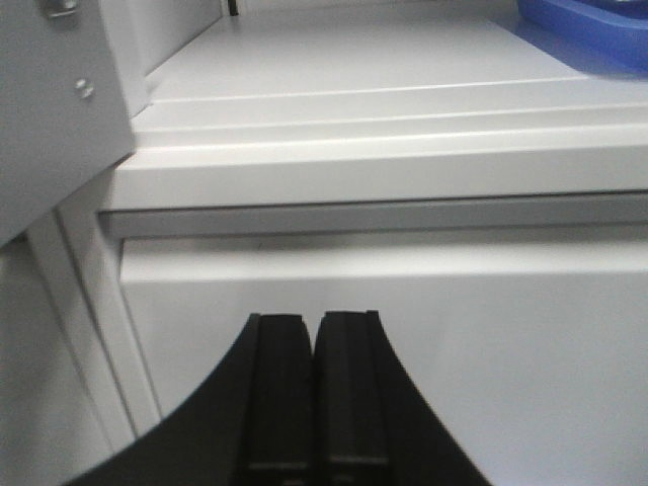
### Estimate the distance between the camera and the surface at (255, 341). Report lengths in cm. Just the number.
10.0

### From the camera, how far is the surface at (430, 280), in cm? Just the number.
24.0

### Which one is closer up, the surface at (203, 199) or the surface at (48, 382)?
surface at (203, 199)

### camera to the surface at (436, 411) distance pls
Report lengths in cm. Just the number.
28.1

